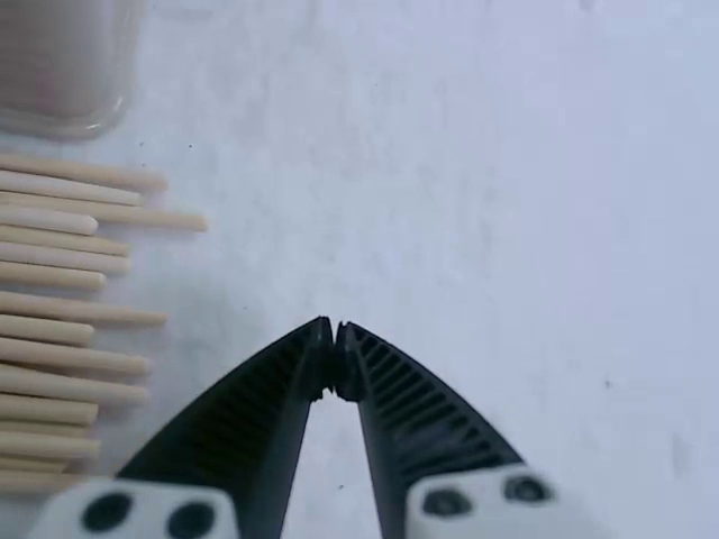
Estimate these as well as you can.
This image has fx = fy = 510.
Who is nearer to the camera, pixel (521, 64) or pixel (331, 412)?
Answer:
Pixel (331, 412).
camera distance: pixel (540, 295) less than pixel (440, 396)?
Answer:
No.
Between pixel (331, 412) and pixel (540, 295), what's the distance?
Answer:
97 mm.
Pixel (233, 46) or pixel (39, 457), farther from camera?
Answer:
Pixel (233, 46).
